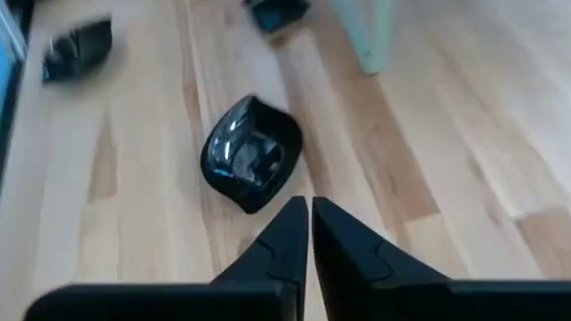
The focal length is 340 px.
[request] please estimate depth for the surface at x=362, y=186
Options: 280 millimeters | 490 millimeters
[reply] 280 millimeters
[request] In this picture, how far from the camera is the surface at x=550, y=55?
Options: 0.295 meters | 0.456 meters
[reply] 0.295 meters
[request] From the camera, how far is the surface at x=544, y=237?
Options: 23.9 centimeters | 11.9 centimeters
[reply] 23.9 centimeters
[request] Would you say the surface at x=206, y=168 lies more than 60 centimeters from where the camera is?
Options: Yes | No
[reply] No
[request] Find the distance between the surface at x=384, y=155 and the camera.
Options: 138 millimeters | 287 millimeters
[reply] 287 millimeters
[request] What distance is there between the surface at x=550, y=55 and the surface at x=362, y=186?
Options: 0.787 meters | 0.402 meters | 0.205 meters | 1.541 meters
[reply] 0.205 meters
